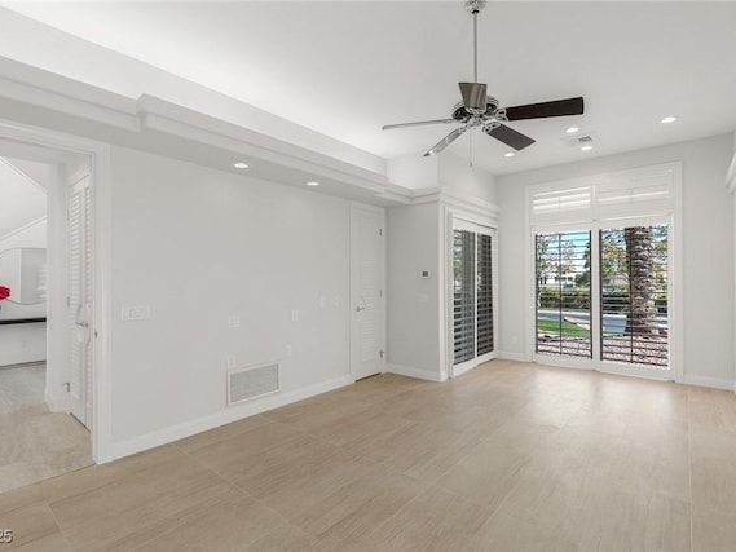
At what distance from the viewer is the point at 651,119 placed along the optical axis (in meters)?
4.40

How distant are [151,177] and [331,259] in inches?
89.4

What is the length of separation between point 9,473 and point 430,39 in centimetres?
436

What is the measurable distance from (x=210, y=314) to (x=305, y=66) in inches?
92.9

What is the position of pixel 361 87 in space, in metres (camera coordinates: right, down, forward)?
(-0.06, -1.73, 3.56)

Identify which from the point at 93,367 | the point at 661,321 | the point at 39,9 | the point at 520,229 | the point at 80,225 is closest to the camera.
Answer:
the point at 39,9

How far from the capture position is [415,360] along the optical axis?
217 inches

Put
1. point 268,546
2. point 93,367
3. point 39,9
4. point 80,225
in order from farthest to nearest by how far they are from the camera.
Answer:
point 80,225 > point 93,367 > point 39,9 > point 268,546

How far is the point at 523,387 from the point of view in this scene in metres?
4.97

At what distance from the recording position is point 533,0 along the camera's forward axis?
249 centimetres

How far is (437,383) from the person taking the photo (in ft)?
16.9

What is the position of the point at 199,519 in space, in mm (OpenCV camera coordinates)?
(-982, 1416, 2229)

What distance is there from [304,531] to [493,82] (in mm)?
3707

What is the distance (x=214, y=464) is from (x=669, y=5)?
441 centimetres

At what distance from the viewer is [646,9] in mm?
2593

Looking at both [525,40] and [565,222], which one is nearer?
[525,40]

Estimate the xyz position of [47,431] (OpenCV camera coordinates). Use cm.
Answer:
(-295, 143, 346)

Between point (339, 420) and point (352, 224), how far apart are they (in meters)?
2.53

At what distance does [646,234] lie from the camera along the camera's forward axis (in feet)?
17.9

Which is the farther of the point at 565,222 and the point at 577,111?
the point at 565,222

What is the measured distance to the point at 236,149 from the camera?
3238 mm

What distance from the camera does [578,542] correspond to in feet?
6.84

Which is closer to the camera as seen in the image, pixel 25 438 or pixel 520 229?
pixel 25 438
